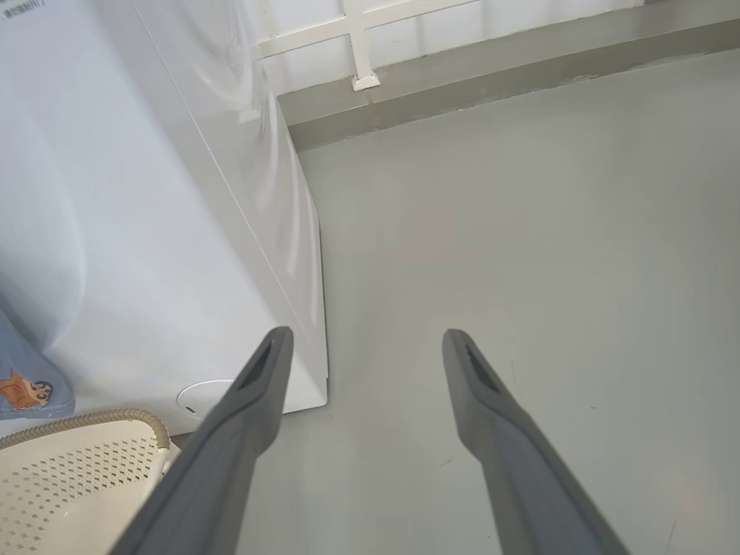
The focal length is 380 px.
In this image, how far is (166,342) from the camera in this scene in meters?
0.33

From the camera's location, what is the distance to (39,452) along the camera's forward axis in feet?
1.27

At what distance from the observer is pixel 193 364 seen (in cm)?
35.7

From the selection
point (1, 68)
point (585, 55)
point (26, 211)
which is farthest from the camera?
point (585, 55)

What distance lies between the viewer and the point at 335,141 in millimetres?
888

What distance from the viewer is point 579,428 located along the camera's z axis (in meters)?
0.39

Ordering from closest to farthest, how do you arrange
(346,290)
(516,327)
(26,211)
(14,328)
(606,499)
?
(26,211)
(14,328)
(606,499)
(516,327)
(346,290)

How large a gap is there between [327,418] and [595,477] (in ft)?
0.93

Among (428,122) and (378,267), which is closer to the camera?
(378,267)

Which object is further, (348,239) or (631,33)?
(631,33)

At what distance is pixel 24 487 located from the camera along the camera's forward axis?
0.40 meters

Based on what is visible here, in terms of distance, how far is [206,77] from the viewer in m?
0.27

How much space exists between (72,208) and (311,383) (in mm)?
270

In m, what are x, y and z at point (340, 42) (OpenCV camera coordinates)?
(-0.069, -0.548, 0.874)

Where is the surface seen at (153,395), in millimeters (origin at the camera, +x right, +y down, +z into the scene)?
(-228, 125, 389)

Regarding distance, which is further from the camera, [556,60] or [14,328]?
[556,60]

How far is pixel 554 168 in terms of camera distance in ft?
2.18

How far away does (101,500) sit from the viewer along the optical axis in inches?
17.41

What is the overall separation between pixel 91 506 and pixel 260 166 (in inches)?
18.12

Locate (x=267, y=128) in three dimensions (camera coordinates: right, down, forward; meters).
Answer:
(-0.120, -0.175, 0.440)

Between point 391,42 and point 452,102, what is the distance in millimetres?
248

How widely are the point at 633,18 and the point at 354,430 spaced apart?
1087mm

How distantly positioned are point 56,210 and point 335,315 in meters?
0.37
